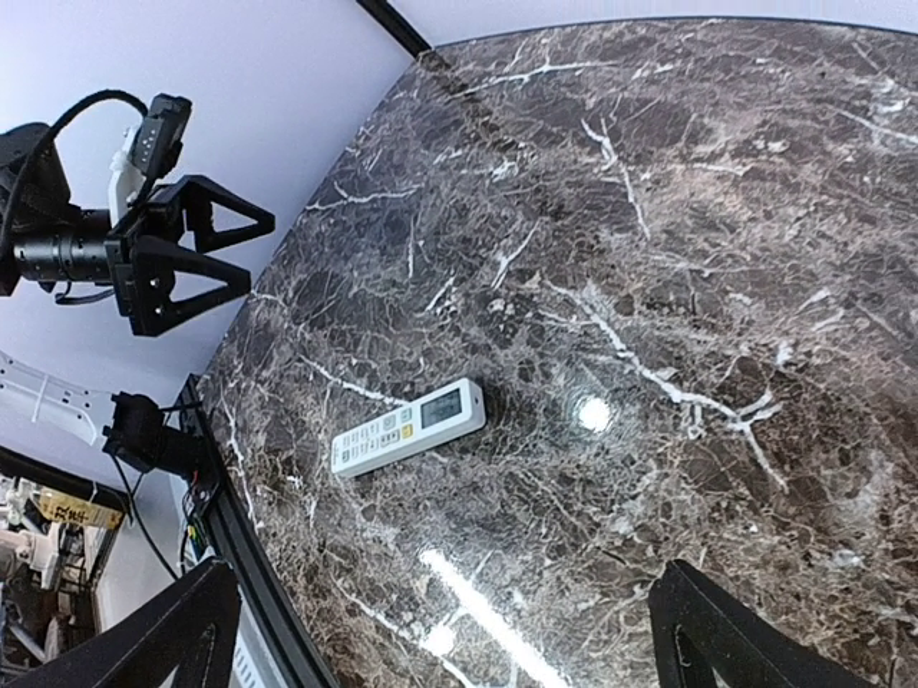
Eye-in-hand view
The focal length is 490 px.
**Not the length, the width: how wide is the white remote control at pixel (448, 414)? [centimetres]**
roughly 3.8 centimetres

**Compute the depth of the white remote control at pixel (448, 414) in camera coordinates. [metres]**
roughly 0.354 metres

